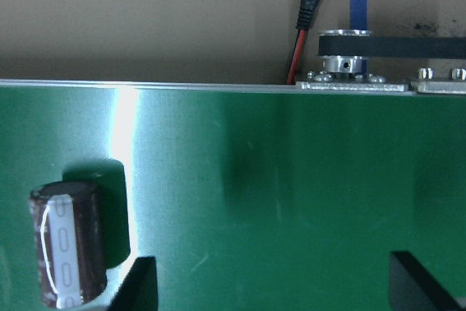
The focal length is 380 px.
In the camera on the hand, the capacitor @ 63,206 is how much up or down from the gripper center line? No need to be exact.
Just 2 cm up.
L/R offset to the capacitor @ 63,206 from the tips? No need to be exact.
My estimate is 9 cm to the left.
